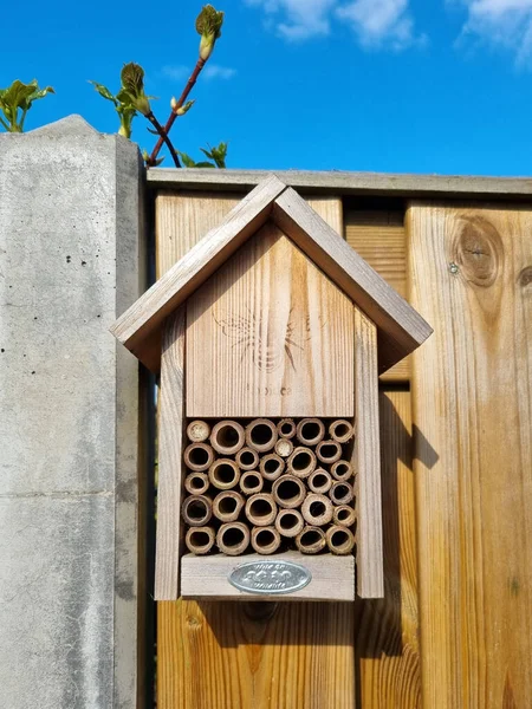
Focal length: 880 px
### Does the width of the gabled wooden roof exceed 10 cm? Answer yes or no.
Yes

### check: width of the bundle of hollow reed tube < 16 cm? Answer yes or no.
Yes

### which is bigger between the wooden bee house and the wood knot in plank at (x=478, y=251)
The wooden bee house

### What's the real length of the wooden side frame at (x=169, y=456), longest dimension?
Approx. 17.2 cm

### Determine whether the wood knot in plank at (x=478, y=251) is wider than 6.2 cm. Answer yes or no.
No

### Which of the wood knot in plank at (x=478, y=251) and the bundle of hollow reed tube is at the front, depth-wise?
The bundle of hollow reed tube

